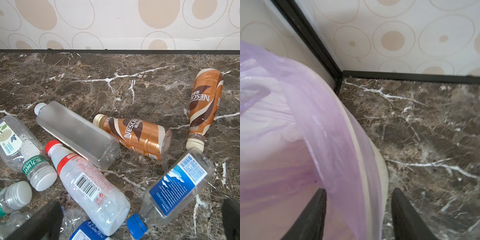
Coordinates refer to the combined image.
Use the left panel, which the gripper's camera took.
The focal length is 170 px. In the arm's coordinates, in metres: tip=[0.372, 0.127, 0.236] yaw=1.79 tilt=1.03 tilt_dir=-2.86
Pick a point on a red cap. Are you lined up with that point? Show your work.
Red cap: pixel (51, 144)
Going straight down, the gripper lands at: (151, 217)
Error right in the image: about -0.197 m
Error up in the image: about 0.118 m
Image right, in the arm's axes = (cos(yaw), sin(yaw)) = (cos(1.79), sin(1.79)) = (-0.217, 0.976)
Image up, in the arm's axes = (-sin(yaw), cos(yaw)) = (-0.976, -0.217)
Move = error right * image right + error up * image up = -0.197 * (-0.217, 0.976) + 0.118 * (-0.976, -0.217) = (-0.072, -0.218) m
Goal = tip + move = (0.372, 0.127) + (-0.072, -0.218) = (0.300, -0.091) m
Distance to move = sqrt((-0.072)^2 + (-0.218)^2) = 0.230 m
Lined up (within 0.02 m)? 0.230 >= 0.02, so no
